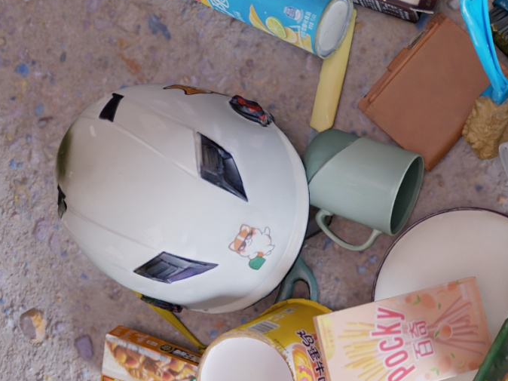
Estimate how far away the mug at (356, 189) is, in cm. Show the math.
Edge pixels: (305, 173), (424, 173)
Actual size ~ 12.0 cm
Apparent size = 424 - 305 = 119 px
Focal length ~ 690 px
Distance = focal length * actual size / apparent size = 690 * 12.0 / 119 = 69.6 cm
